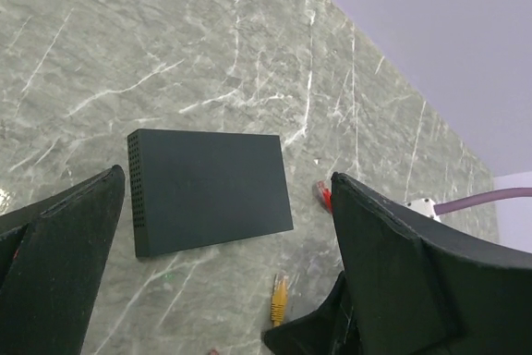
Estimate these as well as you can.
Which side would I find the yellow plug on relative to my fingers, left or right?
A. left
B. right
B.
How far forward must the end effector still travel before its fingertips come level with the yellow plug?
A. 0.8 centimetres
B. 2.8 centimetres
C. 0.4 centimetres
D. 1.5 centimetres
B.
